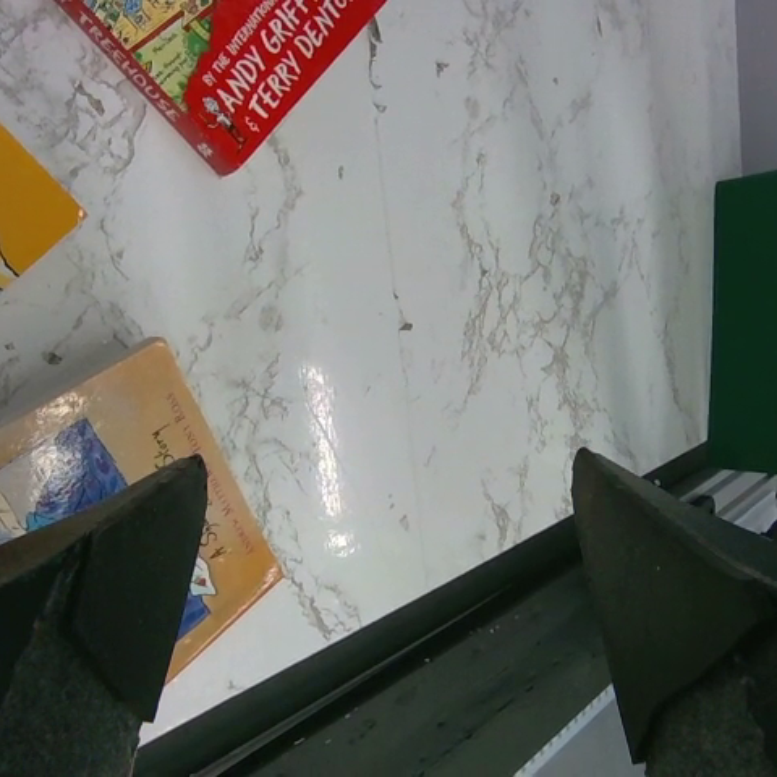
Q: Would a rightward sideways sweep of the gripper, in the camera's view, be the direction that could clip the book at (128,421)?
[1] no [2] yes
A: [1]
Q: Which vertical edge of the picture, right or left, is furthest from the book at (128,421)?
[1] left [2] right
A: [2]
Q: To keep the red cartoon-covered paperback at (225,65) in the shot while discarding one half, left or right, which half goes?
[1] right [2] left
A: [1]
